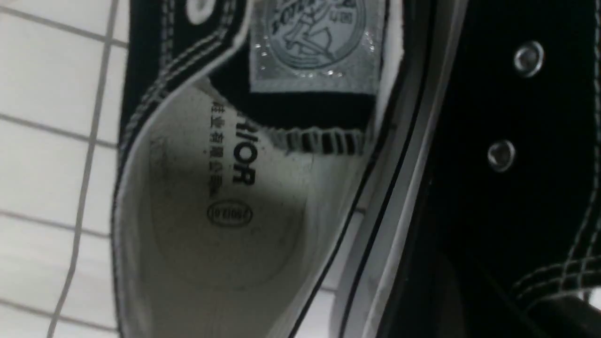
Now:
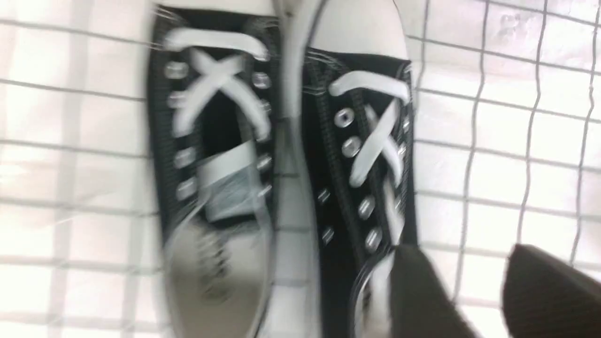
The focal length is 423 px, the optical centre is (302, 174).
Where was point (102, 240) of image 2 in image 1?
[24, 89]
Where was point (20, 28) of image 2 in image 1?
out of view
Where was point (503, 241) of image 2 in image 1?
out of view
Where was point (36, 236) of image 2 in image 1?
out of view
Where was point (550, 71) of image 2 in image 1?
out of view
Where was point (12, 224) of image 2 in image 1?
out of view
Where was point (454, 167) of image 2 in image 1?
out of view
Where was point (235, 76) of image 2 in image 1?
out of view
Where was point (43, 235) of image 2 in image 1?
out of view
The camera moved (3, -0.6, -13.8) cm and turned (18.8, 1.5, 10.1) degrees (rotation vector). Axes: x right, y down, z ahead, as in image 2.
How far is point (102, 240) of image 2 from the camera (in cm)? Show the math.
In image 1: (24, 89)
Lens distortion: small
With the camera's turn undone = (24, 89) rotated by (-18.8, -1.5, -10.1) degrees = (7, 281)
Disparity in x = 7 − 102 = -95 px
Pixels from centre = 7 − 302 = -295 px
Depth = (focal length × move right − pixels from centre × move ahead) ÷ disparity = (423 × 3 − (-295) × (-13.8)) ÷ (-95) = (1269 − 4071) ÷ (-95) = -2802 ÷ (-95) = 29.5 cm
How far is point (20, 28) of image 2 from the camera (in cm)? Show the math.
In image 1: out of view, so can't triangulate
Depth ≈ 28.9 cm
